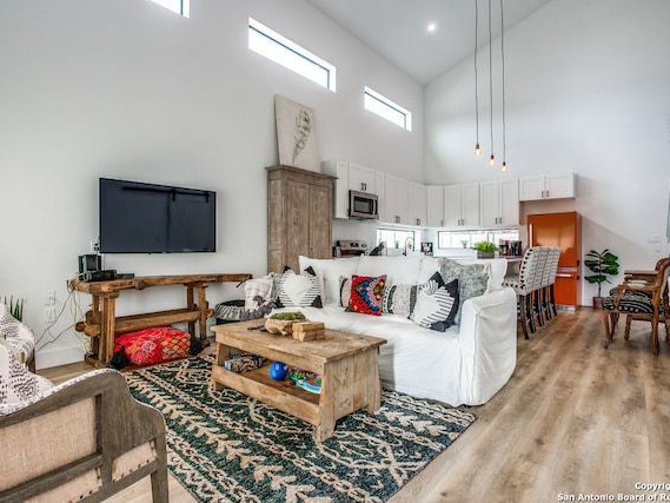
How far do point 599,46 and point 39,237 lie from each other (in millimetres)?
8496

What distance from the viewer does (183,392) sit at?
2.66 m

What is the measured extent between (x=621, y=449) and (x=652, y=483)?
0.96 ft

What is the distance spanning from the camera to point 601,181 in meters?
6.49

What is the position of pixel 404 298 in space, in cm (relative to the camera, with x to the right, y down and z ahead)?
(58, 40, 316)

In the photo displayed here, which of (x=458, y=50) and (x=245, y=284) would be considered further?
(x=458, y=50)

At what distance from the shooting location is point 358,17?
5926 millimetres

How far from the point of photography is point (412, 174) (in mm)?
8100

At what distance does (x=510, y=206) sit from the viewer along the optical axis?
714 cm

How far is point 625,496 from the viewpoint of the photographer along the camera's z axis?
1580 mm

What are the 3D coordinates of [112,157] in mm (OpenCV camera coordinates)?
(-2140, -905, 3598)

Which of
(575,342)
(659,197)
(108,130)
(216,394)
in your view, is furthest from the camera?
(659,197)

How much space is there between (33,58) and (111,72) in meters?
0.60

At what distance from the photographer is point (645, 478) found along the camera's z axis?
66.9 inches

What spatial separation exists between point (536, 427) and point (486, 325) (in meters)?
0.65

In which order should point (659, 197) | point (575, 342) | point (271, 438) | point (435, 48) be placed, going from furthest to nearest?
point (435, 48), point (659, 197), point (575, 342), point (271, 438)

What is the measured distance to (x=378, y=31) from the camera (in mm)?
6300

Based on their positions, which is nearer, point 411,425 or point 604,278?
point 411,425

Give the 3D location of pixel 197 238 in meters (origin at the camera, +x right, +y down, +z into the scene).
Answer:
(-1.52, -0.14, 4.14)

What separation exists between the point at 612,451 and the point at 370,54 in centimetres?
668

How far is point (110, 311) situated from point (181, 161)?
1.80 meters

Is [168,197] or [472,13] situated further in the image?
[472,13]

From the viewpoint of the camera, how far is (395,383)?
107 inches
